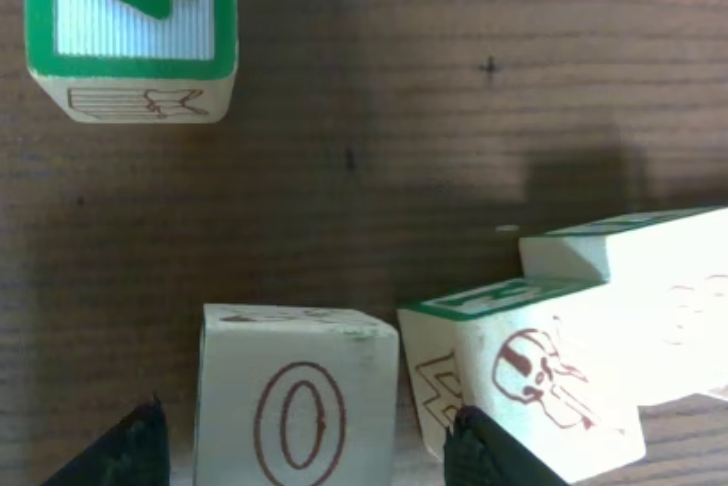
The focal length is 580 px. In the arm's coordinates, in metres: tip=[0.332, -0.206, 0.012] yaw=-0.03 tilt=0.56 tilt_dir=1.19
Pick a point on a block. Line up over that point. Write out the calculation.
Block: at (298, 363)
Spot straight below the gripper: (303, 436)
Gap right in the image ≈ -0.003 m
Gap up in the image ≈ 0.013 m
Image right, in the arm's axes = (cos(yaw), sin(yaw)) = (cos(-0.03), sin(-0.03)) = (1.000, -0.030)
Image up, in the arm's axes = (-sin(yaw), cos(yaw)) = (0.030, 1.000)
Move = gap right × image right + gap up × image up = -0.003 × (1.000, -0.030) + 0.013 × (0.030, 1.000) = (-0.003, 0.013) m
Target = tip + move = (0.332, -0.206) + (-0.003, 0.013) = (0.329, -0.193) m
Length of the move = √((-0.003)² + 0.013²) = 0.013 m
Lined up already (within 0.02 m)? 0.013 < 0.02, so yes
